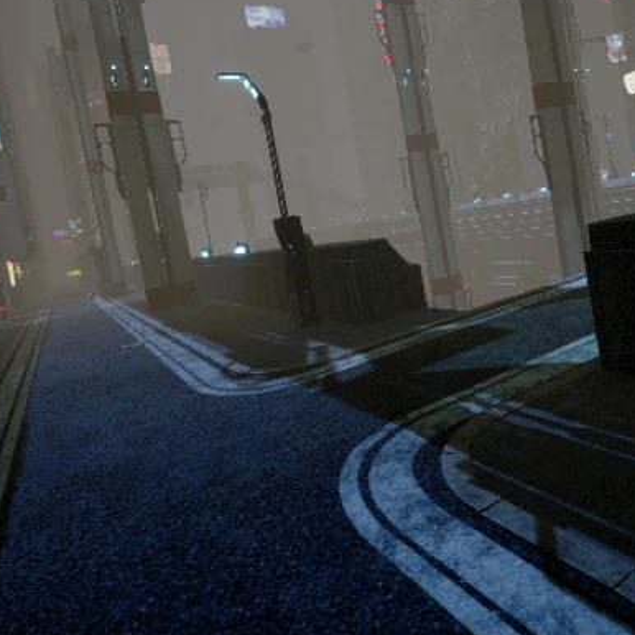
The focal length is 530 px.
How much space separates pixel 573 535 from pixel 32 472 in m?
7.07

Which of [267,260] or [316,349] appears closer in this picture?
[316,349]

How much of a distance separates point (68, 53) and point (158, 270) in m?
23.6

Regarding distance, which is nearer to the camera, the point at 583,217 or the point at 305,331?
the point at 305,331

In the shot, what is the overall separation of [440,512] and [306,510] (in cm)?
129

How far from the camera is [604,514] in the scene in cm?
411

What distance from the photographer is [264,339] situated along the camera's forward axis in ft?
45.8

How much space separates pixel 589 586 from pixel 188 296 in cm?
2401

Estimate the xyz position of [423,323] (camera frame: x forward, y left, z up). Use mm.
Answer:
(11962, -2464, -87)

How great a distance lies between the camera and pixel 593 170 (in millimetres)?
37336

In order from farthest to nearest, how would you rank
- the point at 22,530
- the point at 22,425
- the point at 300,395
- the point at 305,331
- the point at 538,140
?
the point at 538,140 → the point at 305,331 → the point at 22,425 → the point at 300,395 → the point at 22,530

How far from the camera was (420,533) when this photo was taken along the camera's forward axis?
178 inches

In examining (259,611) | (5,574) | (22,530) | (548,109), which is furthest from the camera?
(548,109)

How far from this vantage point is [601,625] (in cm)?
322

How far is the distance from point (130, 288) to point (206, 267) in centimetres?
2612

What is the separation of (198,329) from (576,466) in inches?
567

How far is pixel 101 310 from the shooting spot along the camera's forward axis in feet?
108

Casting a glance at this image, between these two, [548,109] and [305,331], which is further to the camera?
[548,109]

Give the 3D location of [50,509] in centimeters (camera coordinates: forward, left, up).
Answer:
(683, 292, -207)

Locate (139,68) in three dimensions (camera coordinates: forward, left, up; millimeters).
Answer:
(24196, 8109, 11547)

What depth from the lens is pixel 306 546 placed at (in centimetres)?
478

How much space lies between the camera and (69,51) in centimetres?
3825

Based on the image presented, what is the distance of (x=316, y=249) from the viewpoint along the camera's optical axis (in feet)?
47.9
